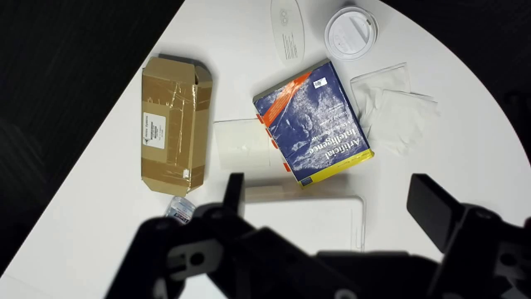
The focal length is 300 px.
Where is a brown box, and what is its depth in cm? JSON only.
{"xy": [176, 81], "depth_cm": 61.6}
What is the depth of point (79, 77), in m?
1.431
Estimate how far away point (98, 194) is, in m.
0.778
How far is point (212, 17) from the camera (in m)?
0.624
